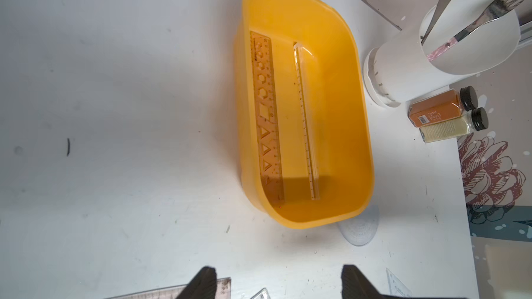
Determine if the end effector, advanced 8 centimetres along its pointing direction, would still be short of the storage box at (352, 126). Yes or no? yes
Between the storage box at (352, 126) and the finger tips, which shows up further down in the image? the finger tips
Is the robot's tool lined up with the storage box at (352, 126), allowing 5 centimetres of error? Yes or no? no
